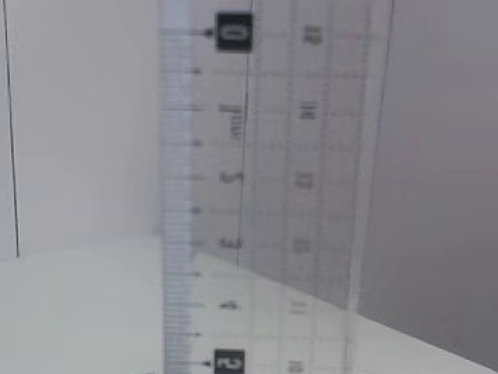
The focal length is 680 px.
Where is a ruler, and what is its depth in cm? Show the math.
Position in the image: (274, 78)
Edge pixels: (165, 299), (356, 299)
Size in the image = 356 - 165 = 191 px
True size ~ 3.1 cm
Distance from the camera = focal length * true size / size in the image = 680 * 3.1 / 191 = 11.0 cm
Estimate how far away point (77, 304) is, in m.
0.788
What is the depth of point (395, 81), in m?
1.262
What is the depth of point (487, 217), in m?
1.189
